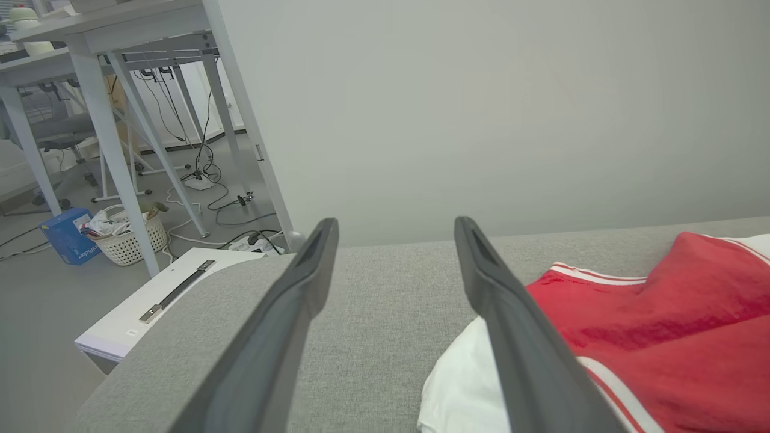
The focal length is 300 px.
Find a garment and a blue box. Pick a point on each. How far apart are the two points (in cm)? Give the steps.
Garment: pixel (664, 332), depth: about 20.0 cm
Blue box: pixel (76, 247), depth: about 113.9 cm
Offset in the image plane: about 145.8 cm
Depth offset = 113.9 - 20.0 = 93.9 cm
Straight-line distance = sqrt(offset in the image plane^2 + depth offset^2) = sqrt(145.8^2 + 93.9^2) = 173.4 cm
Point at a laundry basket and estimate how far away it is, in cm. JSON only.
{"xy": [118, 245], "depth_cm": 106.4}
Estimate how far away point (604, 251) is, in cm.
32.5
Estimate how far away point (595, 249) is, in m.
0.332
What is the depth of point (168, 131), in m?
2.425
